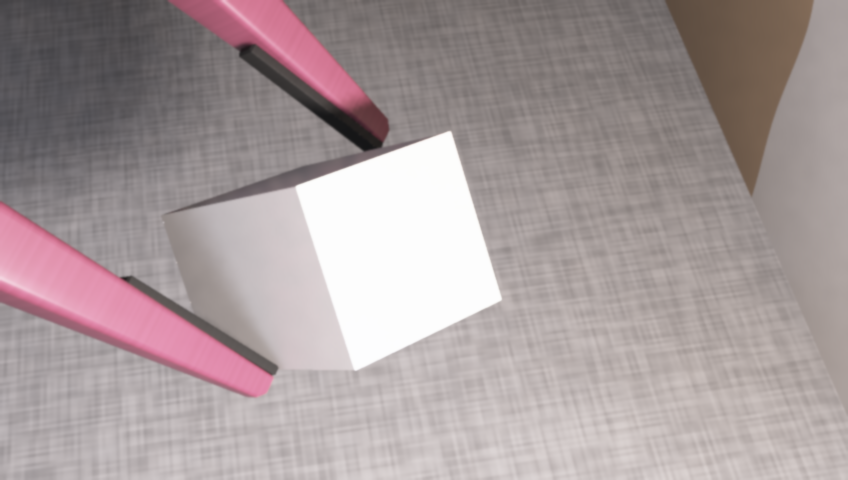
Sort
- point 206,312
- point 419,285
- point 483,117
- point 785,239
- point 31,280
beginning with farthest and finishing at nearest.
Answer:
1. point 483,117
2. point 785,239
3. point 206,312
4. point 419,285
5. point 31,280

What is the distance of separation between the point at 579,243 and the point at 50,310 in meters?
0.358

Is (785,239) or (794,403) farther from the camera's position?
(785,239)

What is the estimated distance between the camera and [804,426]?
50.0 cm

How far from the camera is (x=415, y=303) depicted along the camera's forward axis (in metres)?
0.247

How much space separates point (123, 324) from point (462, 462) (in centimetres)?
27.4

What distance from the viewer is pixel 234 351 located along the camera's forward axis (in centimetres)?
25.1

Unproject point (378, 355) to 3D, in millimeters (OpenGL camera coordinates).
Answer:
(-9, -22, -241)

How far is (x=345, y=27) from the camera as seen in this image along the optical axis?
64.3 cm

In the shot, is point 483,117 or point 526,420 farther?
point 483,117

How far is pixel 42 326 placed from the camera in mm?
526

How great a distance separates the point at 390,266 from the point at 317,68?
0.163 feet

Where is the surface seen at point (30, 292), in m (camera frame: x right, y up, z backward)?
(-0.070, -0.009, -0.222)

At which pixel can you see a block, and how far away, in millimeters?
[338,256], 237 millimeters

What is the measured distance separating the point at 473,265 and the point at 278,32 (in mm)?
63

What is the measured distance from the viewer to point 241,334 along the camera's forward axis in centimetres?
26.7

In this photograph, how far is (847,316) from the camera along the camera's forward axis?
0.491m

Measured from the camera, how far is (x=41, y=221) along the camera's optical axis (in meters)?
0.561
